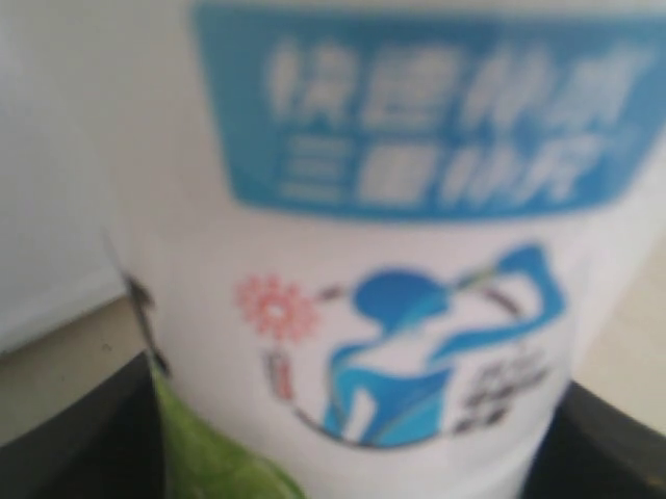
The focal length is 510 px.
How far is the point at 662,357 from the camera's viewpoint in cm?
22.8

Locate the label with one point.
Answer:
(395, 260)

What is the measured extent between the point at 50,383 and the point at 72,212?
0.07 meters

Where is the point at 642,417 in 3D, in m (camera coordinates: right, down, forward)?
(0.120, 0.072, 0.199)

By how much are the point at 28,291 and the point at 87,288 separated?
0.02 meters

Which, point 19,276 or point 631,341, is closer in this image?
point 19,276

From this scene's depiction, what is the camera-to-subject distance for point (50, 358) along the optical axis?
0.16 meters

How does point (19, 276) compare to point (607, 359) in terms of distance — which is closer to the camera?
point (19, 276)

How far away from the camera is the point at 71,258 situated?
0.18m

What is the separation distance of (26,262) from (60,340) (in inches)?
1.39

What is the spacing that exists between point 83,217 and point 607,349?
22.2 cm

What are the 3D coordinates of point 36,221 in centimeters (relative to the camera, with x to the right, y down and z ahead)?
(-10.9, -0.3, 19.2)

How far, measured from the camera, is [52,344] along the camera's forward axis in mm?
160

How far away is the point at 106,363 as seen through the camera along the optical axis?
159 mm

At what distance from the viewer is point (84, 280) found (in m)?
0.18

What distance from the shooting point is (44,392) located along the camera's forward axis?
0.15 meters

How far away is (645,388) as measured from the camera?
211mm
